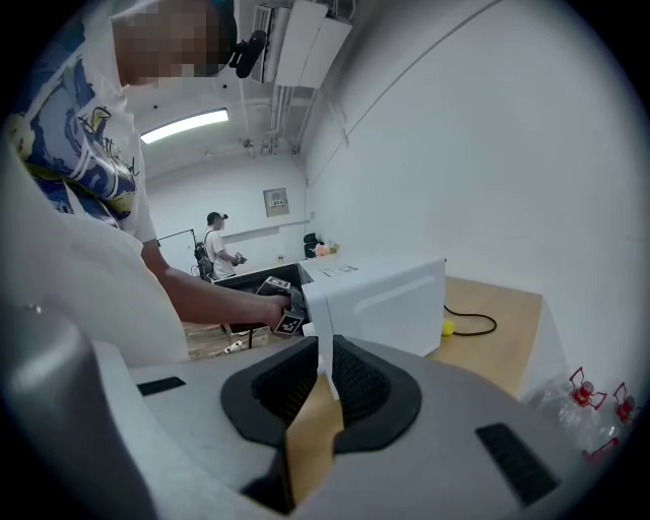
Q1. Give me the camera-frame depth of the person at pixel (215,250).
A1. about 1.51 m

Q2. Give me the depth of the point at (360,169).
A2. about 1.34 m

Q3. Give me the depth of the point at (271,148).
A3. about 2.51 m

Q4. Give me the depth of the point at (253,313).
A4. about 0.28 m

